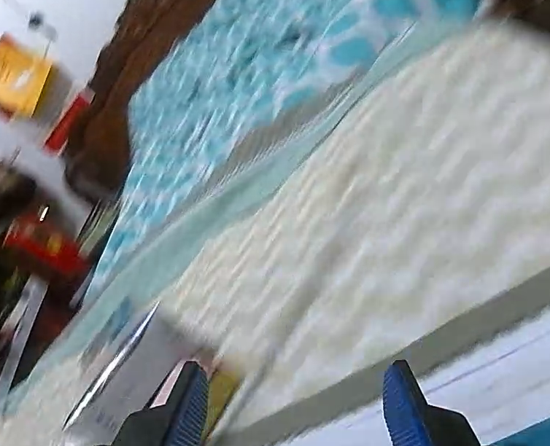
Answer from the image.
- point 84,267 or point 287,311 farther away: point 84,267
- camera depth of point 54,12: 77.4 in
- point 530,92 observed depth: 9.5 in
- point 222,237 distance to camera: 19.2 in
- camera depth of point 188,181: 34.8 in
